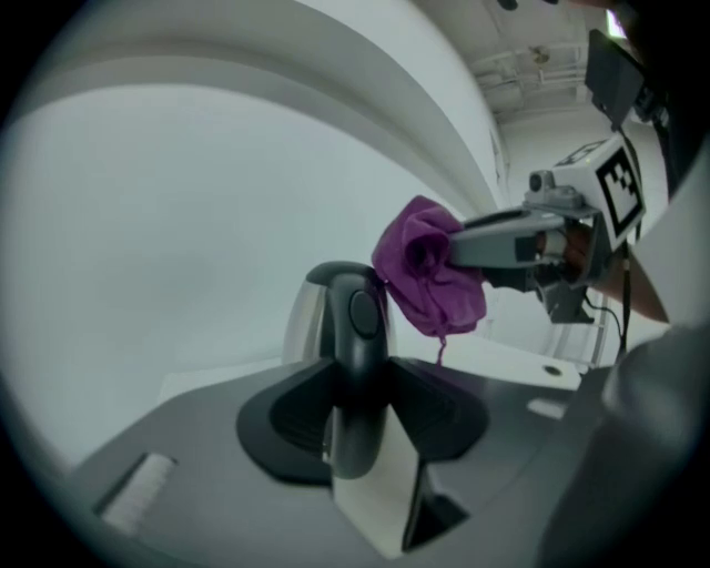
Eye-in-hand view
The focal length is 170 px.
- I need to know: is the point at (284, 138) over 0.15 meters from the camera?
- yes
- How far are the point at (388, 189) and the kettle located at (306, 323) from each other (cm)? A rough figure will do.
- roughly 44 centimeters
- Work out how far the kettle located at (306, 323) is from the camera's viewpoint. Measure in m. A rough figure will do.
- roughly 0.10 meters
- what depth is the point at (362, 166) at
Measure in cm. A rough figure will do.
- roughly 36 centimeters
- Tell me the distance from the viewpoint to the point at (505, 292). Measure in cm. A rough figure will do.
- roughly 114 centimeters
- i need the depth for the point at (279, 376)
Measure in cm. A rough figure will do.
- roughly 6 centimeters
